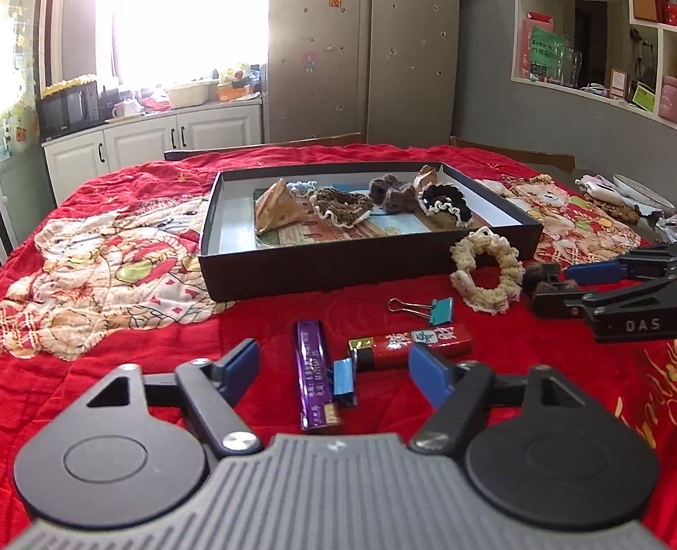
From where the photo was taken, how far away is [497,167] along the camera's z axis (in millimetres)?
601

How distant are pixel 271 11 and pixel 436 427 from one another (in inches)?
58.94

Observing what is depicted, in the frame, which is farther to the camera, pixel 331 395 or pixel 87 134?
pixel 87 134

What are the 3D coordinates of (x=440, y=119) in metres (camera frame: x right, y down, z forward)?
(0.515, -0.780, 1.476)

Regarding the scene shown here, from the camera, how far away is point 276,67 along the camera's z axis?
3.864 ft

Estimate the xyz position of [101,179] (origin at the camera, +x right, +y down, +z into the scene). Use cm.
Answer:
(-45.5, -17.9, 49.6)

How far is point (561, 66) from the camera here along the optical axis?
89.4 cm

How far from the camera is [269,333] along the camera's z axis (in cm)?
22.2

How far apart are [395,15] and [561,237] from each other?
136.3 centimetres

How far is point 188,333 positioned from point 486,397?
19.9cm

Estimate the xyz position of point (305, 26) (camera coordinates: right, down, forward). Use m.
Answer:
(-0.138, -1.037, 1.098)

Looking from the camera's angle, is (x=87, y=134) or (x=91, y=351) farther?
(x=87, y=134)

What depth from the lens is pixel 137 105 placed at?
1443 mm

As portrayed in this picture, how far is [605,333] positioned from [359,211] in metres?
0.26

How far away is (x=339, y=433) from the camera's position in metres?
0.16

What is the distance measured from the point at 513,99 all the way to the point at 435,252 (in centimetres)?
133.6

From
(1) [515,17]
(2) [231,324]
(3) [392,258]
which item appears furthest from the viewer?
(1) [515,17]

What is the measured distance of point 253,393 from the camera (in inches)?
7.10

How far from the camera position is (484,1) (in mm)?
1061

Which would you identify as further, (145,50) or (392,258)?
(145,50)

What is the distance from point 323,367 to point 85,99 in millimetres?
1993

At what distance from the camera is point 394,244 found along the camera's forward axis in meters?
0.26

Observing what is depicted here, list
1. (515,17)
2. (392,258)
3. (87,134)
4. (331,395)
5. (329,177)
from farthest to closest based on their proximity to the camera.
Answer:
(87,134), (515,17), (329,177), (392,258), (331,395)
